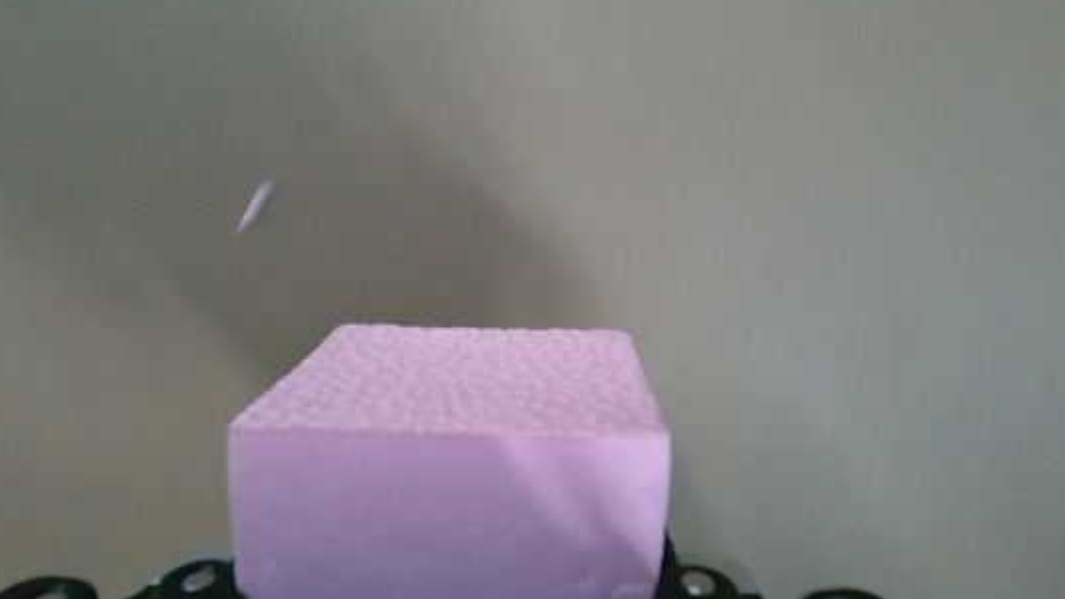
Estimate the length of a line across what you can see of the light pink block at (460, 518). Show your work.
Physical size ≈ 5.8 cm
Opposite edges: (232, 518), (664, 518)
Size in the image = 664 − 232 = 432 px
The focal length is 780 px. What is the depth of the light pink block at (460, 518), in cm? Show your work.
Depth = focal length × physical size / size in the image = 780 × 5.8 / 432 = 10.5 cm
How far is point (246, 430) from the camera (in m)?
0.102
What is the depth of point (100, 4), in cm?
21.3
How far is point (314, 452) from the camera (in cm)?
10.1
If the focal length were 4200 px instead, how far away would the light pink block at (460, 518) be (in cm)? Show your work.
Depth = focal length × physical size / size in the image = 4200 × 5.8 / 432 = 56.4 cm
